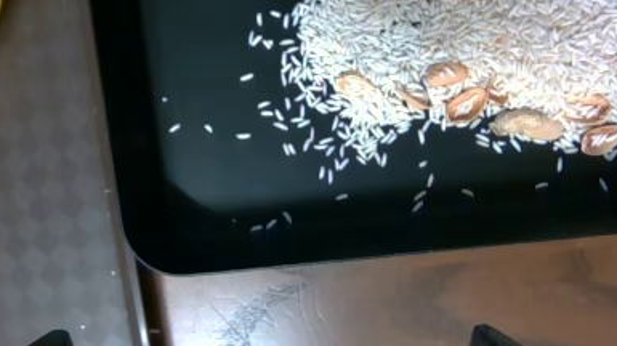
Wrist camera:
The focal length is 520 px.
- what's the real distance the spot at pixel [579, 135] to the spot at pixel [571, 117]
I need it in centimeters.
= 0.9
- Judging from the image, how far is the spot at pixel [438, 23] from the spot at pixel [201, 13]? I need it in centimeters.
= 11.2
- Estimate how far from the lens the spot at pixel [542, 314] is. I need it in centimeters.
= 26.3
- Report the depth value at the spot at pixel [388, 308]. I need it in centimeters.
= 26.4
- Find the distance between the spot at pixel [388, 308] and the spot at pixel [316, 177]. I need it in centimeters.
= 7.6
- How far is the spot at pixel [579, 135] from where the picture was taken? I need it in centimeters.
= 25.0
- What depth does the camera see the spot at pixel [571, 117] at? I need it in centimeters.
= 24.9
